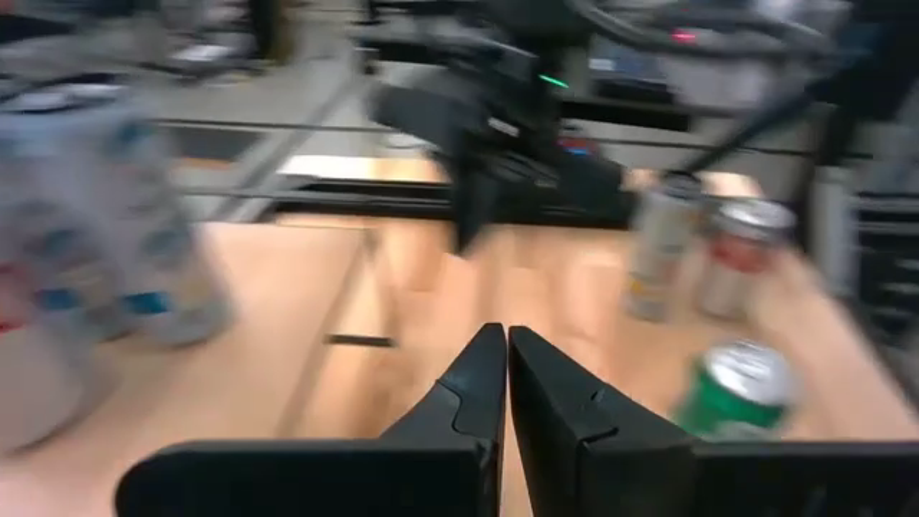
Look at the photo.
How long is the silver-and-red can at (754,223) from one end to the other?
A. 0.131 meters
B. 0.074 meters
A.
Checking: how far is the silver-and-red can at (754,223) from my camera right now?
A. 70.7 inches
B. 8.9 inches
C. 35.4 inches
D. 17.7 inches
D.
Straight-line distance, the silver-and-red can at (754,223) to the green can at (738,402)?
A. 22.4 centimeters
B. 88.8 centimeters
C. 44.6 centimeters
A.
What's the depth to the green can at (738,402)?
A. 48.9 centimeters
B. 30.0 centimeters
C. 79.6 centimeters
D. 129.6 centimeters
B.
